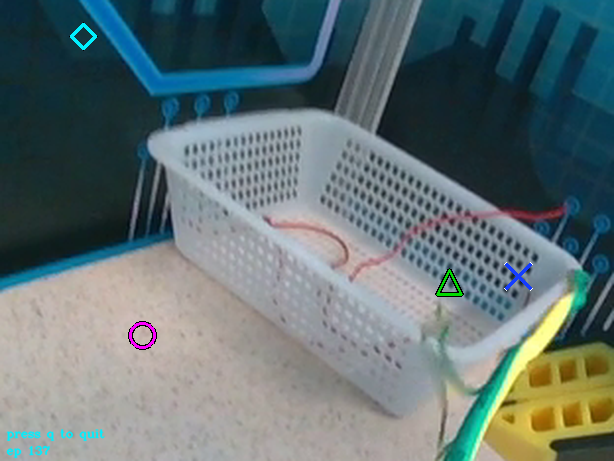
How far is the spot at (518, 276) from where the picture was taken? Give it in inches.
The range from the camera to the spot at (518, 276) is 29.0 inches.

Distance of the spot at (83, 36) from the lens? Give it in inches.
The estimated depth of the spot at (83, 36) from the camera is 23.6 inches.

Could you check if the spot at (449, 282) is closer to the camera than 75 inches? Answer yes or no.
yes

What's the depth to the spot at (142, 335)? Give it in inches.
In camera coordinates, the spot at (142, 335) has a depth of 24.6 inches.

